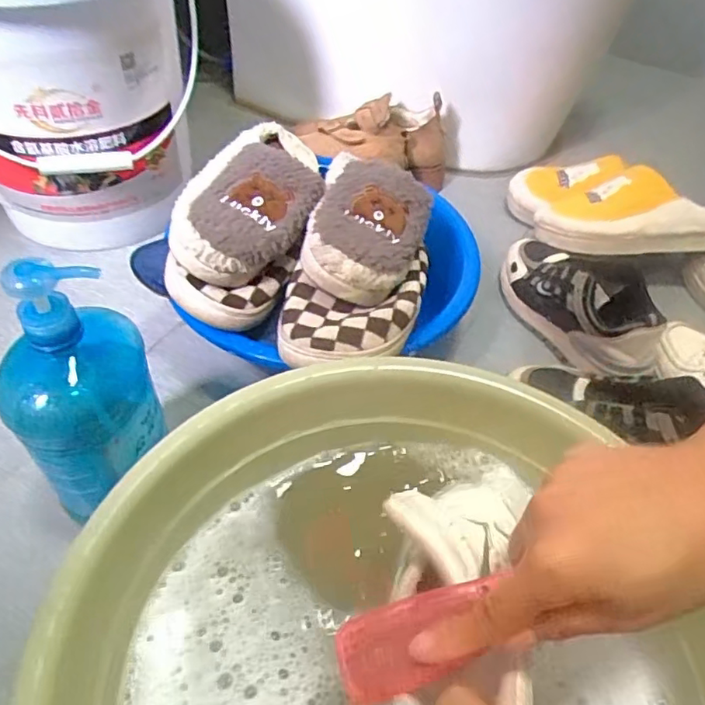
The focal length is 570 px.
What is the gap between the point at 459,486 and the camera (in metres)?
0.46

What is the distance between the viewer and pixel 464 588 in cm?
30.1

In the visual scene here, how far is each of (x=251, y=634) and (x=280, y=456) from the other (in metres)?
0.13

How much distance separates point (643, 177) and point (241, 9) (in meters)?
0.68

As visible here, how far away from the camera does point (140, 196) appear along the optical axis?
2.354ft

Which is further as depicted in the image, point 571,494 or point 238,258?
point 238,258

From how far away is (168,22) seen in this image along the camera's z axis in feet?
2.08

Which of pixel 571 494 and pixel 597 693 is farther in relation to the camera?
pixel 597 693

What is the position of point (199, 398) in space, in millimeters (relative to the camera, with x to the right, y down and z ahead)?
(-162, 49, 604)

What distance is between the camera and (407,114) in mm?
841

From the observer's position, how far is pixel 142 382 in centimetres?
46.7

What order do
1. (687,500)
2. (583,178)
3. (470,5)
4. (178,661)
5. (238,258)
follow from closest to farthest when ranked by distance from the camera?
(687,500) → (178,661) → (238,258) → (583,178) → (470,5)

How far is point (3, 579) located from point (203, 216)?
353 mm

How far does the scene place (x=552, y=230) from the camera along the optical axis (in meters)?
0.72

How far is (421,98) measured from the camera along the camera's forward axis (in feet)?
3.58

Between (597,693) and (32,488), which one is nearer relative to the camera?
(597,693)

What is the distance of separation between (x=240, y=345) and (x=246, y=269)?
0.07 meters

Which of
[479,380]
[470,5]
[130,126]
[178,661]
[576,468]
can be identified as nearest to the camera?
[576,468]

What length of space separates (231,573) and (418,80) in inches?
36.63

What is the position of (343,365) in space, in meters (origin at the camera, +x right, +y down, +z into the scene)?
(-0.007, 0.010, 0.449)

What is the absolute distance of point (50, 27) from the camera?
55.1 centimetres

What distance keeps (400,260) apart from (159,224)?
1.285ft

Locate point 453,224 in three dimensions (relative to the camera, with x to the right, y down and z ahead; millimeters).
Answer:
(112, -143, 638)
